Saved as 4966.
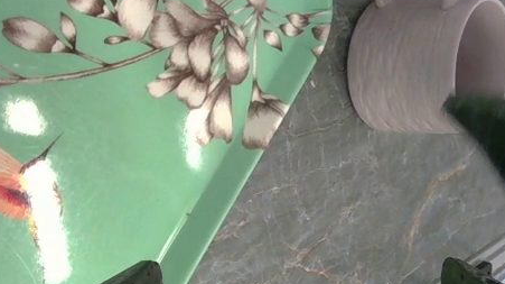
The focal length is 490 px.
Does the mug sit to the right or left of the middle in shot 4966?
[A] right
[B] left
[A]
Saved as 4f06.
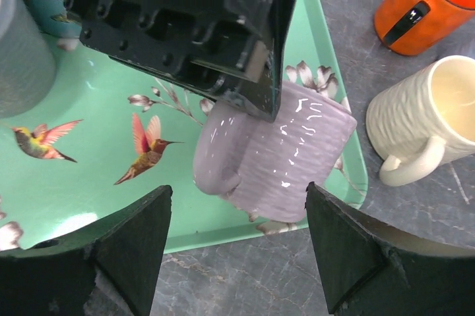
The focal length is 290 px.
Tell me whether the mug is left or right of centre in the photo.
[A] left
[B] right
[B]
